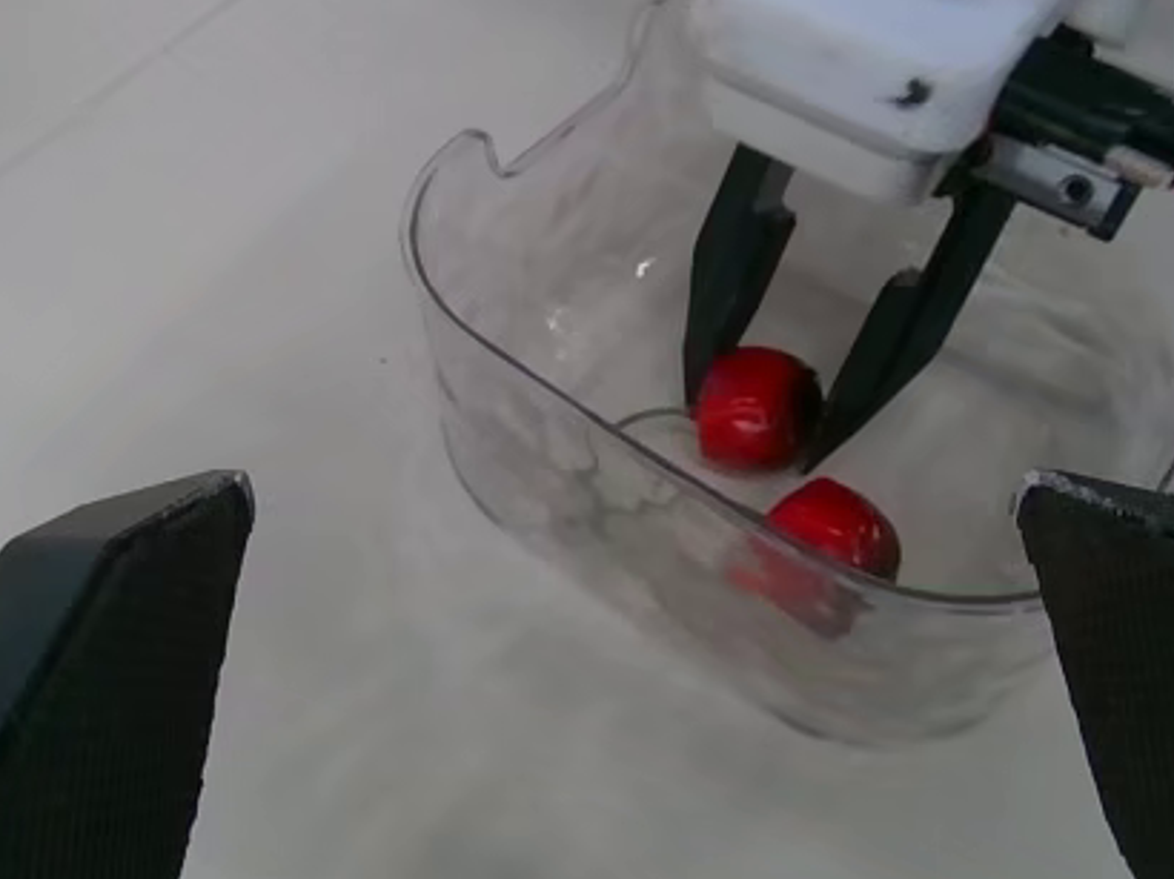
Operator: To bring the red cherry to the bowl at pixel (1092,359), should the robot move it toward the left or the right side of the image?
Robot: right
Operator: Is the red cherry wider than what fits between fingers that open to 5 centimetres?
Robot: Nope
